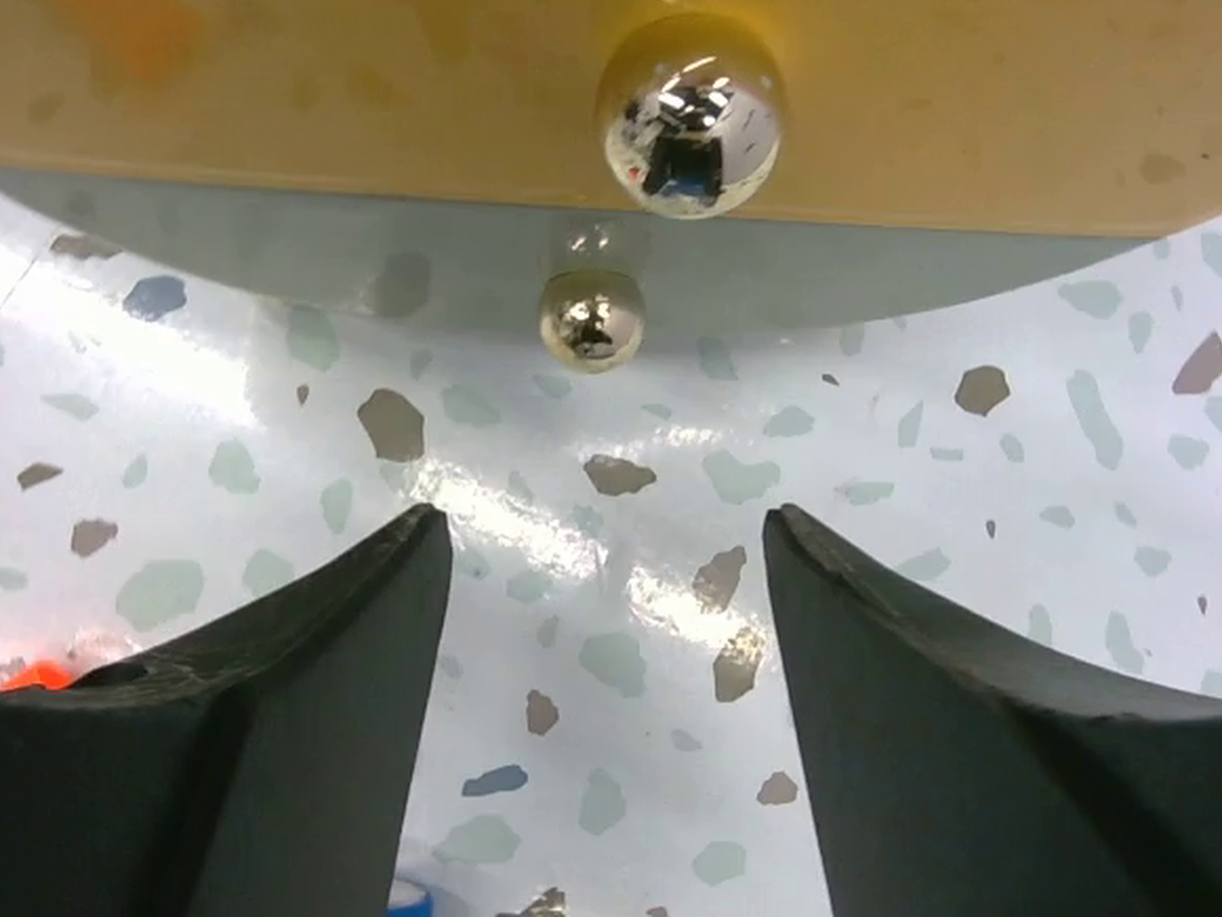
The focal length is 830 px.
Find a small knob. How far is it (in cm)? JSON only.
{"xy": [690, 87], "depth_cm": 9.1}
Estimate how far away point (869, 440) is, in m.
0.242
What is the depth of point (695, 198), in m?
0.098
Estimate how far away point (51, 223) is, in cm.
21.6
